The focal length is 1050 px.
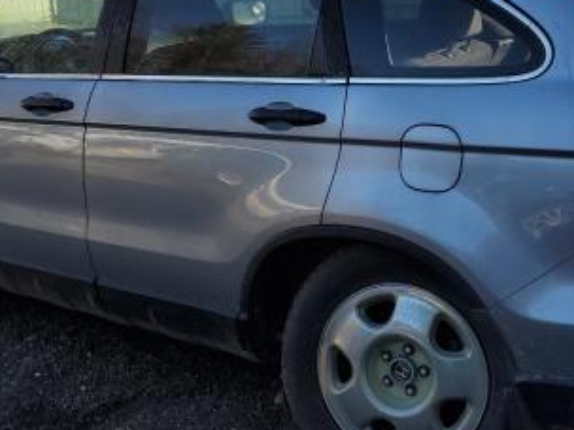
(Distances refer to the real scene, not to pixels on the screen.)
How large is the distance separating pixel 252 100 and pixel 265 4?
0.35 m

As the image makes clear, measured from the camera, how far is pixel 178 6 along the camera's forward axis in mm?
3578

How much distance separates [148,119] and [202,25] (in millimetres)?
364

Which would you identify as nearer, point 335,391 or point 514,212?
point 514,212

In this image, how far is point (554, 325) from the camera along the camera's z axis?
2.68m

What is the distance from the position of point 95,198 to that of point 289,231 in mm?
892

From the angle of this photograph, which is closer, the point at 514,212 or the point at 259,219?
the point at 514,212

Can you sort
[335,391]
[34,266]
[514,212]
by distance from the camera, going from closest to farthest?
[514,212]
[335,391]
[34,266]

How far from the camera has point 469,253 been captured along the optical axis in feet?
9.06

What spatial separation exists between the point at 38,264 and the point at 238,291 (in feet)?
3.40

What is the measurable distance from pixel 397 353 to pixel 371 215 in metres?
0.44

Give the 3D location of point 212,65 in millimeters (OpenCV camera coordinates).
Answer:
(-243, -489, 3414)

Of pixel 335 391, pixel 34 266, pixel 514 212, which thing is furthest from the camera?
pixel 34 266

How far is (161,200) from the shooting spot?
3.50 m

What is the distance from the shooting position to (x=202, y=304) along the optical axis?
11.5 ft

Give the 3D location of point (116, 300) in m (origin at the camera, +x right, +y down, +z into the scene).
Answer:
(-0.61, 0.31, 3.81)

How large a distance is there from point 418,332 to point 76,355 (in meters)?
1.92

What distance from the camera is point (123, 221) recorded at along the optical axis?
3.65m

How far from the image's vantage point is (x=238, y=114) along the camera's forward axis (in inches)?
128

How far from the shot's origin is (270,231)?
320 cm

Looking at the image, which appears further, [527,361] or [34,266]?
[34,266]

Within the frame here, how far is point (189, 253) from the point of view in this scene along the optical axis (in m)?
3.48

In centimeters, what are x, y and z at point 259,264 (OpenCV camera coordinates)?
(-9, 16, 329)
